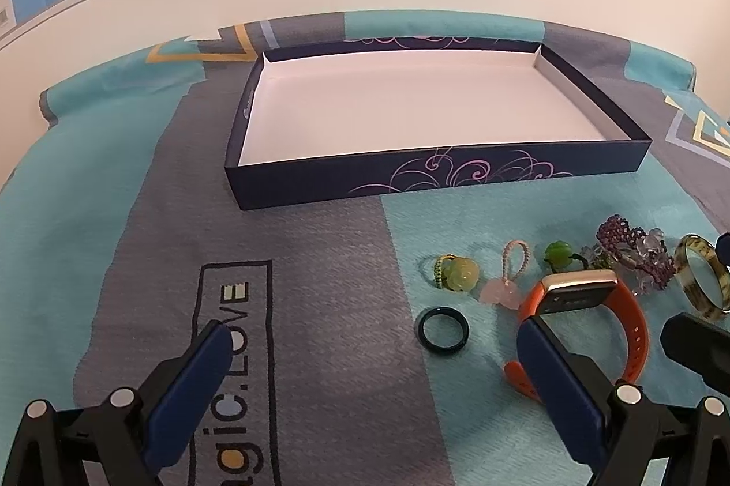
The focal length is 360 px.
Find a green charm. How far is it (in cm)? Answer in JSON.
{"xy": [461, 272], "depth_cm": 15.8}
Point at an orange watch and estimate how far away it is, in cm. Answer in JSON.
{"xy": [567, 291], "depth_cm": 13.6}
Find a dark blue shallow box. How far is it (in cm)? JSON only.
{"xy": [304, 88], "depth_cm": 29.5}
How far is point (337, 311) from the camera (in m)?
0.155
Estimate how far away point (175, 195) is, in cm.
20.8
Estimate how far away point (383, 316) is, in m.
0.153
